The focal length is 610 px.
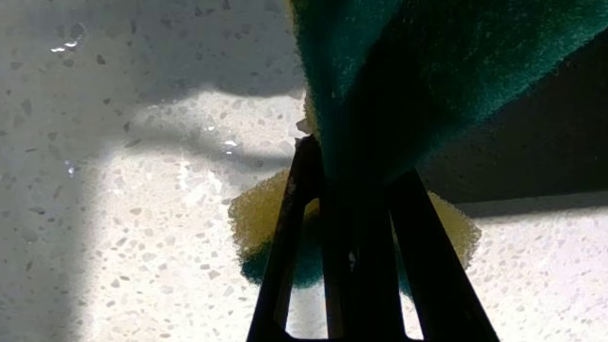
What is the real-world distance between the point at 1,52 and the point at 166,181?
64 mm

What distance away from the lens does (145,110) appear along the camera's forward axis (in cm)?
19.2

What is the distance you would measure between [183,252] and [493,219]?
0.12 metres

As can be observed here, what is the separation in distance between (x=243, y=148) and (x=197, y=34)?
0.04m

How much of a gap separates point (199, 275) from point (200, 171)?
0.145 feet

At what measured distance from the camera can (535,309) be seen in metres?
0.28

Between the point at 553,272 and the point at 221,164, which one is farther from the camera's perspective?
the point at 553,272

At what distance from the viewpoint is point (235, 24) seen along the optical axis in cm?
18.6

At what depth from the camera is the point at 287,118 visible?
20.5 centimetres

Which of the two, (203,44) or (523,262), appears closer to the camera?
(203,44)

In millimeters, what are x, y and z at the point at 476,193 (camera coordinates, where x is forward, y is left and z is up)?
(266, -74, -10)

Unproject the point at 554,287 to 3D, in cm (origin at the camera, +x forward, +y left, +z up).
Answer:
(27.5, -11.1, -5.2)

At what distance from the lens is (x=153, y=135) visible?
19.7 cm

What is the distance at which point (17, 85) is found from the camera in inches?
7.04

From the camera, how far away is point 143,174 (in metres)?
0.20

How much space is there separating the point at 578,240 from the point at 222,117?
0.16 metres

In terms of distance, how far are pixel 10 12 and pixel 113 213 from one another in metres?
0.07

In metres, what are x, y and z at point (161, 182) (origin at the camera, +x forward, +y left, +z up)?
(0.206, 0.048, -0.004)

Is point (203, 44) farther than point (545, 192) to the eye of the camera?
No

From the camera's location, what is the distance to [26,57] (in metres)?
0.18

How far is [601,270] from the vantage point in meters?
0.28
